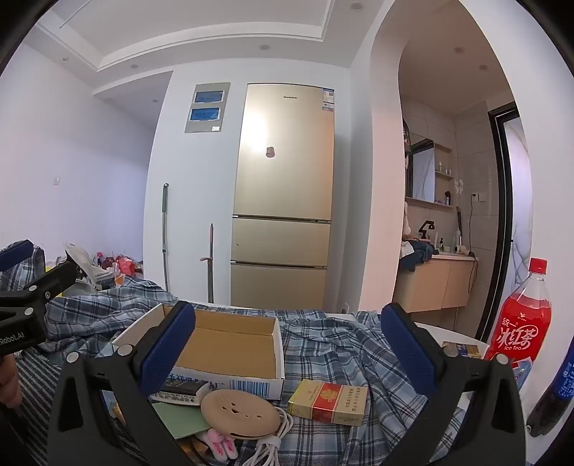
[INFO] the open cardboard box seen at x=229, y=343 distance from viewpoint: 353 mm.
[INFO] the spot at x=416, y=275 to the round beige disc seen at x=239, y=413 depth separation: 1096 mm.
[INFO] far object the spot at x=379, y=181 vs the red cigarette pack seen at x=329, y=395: The spot at x=379, y=181.
